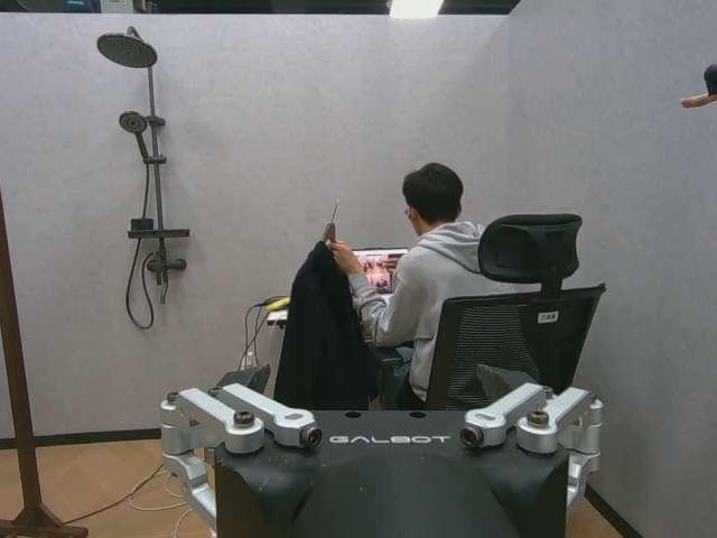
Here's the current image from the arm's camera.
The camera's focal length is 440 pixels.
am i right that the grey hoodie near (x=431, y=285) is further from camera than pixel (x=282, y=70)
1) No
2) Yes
1) No

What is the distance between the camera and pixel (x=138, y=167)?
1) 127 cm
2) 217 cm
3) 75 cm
2) 217 cm

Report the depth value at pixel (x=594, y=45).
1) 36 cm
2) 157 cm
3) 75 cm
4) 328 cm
2) 157 cm

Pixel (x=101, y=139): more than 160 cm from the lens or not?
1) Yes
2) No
1) Yes

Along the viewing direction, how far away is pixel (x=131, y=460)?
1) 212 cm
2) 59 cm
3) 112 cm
1) 212 cm

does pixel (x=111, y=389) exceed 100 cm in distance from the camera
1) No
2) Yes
2) Yes

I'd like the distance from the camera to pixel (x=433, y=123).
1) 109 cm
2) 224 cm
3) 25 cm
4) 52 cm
2) 224 cm

